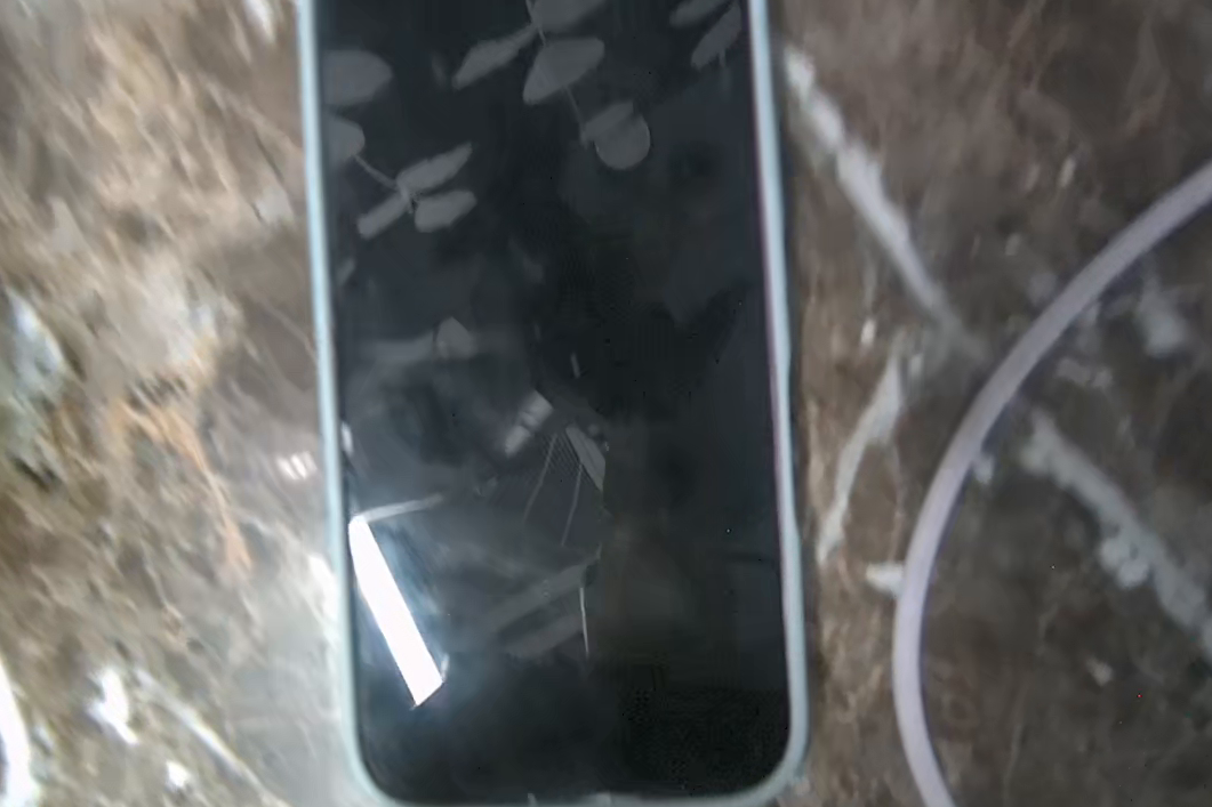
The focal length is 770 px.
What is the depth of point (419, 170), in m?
0.127
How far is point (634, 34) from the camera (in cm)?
12.5
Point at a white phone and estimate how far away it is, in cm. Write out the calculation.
Location: (546, 219)
Endpoints: (317, 318), (787, 291)
Size in the image = sqrt((787 - 317)^2 + (318 - 291)^2) = 471 px
True size: about 7.7 cm
Distance = focal length * true size / size in the image = 770 * 7.7 / 471 = 12.6 cm
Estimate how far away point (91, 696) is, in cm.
13.9
